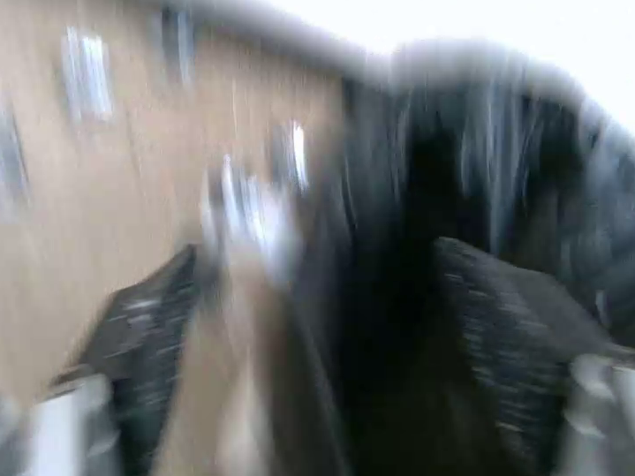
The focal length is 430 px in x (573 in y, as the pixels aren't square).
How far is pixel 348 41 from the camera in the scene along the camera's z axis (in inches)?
20.78

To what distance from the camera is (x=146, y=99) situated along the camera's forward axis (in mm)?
496

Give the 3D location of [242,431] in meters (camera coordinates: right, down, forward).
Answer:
(-0.070, 0.135, 0.396)

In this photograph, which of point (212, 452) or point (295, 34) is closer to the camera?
point (212, 452)

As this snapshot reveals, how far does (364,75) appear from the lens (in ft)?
1.86

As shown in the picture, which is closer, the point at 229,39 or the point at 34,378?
the point at 34,378

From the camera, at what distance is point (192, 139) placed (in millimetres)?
501

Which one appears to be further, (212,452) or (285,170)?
(285,170)

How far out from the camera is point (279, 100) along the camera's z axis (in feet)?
1.89

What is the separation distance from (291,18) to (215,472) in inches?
14.98

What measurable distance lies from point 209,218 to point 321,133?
0.19 m

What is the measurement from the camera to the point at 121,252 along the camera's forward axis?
0.42m

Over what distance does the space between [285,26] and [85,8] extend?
0.768 feet

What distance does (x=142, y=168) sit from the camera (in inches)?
18.17

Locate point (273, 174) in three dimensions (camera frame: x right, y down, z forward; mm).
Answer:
(-55, -58, 525)

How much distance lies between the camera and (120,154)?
45.8 cm

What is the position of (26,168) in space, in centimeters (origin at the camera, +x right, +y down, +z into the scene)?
(-29.3, -5.3, 41.1)

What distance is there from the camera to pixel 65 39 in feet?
1.56

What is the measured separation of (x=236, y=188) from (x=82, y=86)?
19.5 centimetres

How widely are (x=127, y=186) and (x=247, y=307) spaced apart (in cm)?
16.2

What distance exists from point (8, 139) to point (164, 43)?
197 mm
